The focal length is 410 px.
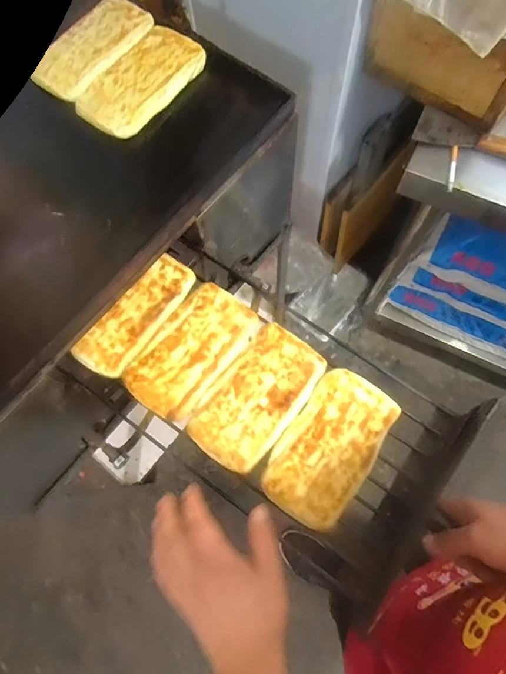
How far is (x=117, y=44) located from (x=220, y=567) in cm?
64.1

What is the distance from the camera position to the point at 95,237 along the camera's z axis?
498 millimetres

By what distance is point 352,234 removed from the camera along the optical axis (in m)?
1.083

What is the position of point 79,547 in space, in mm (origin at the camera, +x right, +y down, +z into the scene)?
(-502, 609, 1182)

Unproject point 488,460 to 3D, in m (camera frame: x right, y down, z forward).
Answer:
(0.739, 0.389, 1.284)

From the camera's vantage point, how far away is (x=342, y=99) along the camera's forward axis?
77.9cm

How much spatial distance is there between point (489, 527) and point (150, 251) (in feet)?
1.456

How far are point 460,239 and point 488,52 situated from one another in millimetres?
418

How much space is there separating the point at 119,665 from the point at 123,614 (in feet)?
0.407

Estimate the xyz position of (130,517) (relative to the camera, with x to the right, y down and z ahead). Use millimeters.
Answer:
(-367, 543, 1232)

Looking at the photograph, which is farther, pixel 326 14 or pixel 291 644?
pixel 291 644

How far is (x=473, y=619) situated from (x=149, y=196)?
0.562m

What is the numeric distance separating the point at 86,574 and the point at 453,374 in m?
1.299

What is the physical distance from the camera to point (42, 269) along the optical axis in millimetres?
493

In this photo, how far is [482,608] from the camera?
37.6 centimetres

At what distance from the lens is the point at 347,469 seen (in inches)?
17.43

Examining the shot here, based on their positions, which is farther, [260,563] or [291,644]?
[291,644]

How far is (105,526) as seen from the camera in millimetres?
1207

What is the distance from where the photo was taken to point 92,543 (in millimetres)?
1192

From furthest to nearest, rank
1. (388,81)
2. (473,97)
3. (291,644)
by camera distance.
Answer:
(291,644)
(388,81)
(473,97)

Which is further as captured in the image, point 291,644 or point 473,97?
point 291,644

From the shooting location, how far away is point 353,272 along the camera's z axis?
1.278m

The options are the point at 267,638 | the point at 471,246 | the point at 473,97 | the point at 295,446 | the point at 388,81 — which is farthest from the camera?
the point at 471,246
